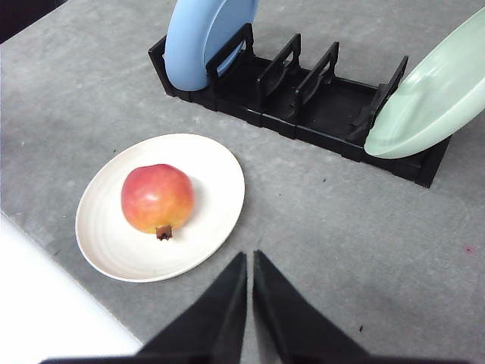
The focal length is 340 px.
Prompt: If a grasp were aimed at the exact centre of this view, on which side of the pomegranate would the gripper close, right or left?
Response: Right.

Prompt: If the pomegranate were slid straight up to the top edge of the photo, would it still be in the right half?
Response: No.

